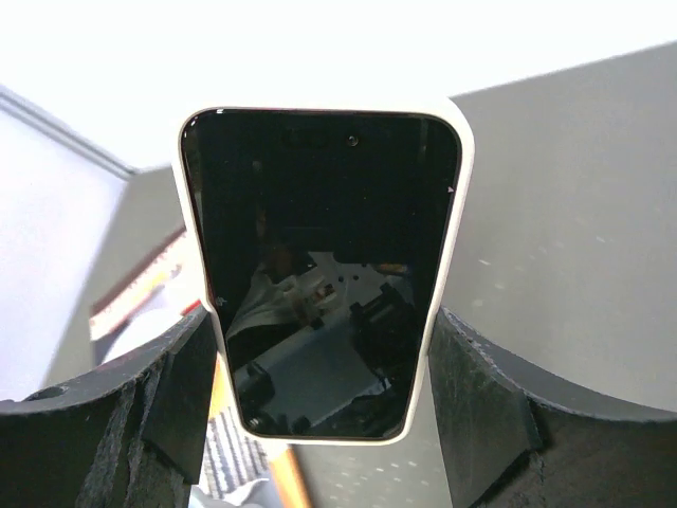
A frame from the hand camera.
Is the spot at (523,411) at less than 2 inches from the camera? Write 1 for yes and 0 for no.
0
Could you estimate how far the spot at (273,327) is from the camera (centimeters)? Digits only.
13.6
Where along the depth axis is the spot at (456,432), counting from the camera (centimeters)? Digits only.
11.2
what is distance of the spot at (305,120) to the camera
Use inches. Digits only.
3.8
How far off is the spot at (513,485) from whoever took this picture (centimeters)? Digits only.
7.8
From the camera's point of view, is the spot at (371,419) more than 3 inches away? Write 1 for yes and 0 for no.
1
